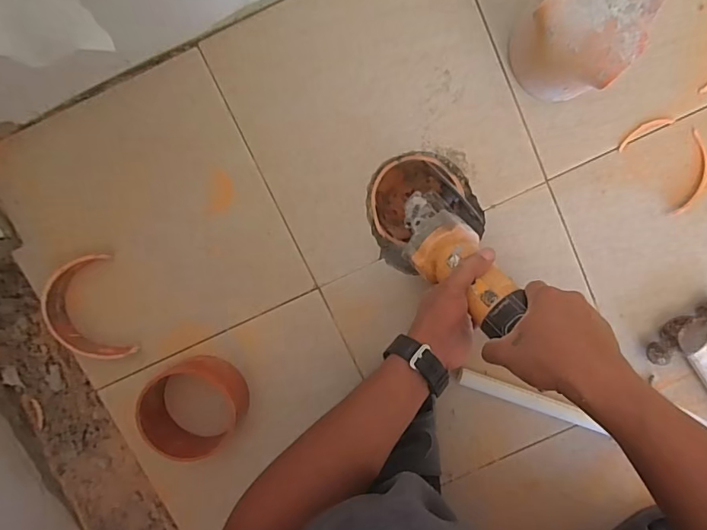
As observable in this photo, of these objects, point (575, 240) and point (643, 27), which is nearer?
point (643, 27)

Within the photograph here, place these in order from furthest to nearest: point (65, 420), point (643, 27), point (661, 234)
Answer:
point (65, 420) → point (661, 234) → point (643, 27)

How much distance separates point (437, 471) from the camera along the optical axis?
510 mm

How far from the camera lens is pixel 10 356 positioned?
0.59m

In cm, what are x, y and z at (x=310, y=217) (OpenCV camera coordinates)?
(-4.7, -5.2, 55.3)

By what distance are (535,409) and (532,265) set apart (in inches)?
7.24

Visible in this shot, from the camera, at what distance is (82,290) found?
559 mm

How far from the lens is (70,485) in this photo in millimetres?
574

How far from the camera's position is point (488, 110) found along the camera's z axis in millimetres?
533

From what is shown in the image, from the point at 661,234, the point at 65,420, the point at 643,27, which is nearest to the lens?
the point at 643,27

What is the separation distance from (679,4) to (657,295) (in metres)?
0.33

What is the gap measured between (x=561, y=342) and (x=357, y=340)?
0.860ft

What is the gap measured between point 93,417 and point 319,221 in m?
0.37

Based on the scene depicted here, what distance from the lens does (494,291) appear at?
1.446 ft

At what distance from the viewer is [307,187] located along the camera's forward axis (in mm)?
553

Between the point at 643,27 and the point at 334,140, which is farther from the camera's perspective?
the point at 334,140

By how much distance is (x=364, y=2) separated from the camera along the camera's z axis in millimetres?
532

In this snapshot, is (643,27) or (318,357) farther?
(318,357)

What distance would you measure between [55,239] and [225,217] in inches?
7.54

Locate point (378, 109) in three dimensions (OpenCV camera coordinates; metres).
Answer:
(0.031, -0.171, 0.540)

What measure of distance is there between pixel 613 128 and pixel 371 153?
0.925ft

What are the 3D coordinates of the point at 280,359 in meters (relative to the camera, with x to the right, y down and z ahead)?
(-0.086, 0.117, 0.566)

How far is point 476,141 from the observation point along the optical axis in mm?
536
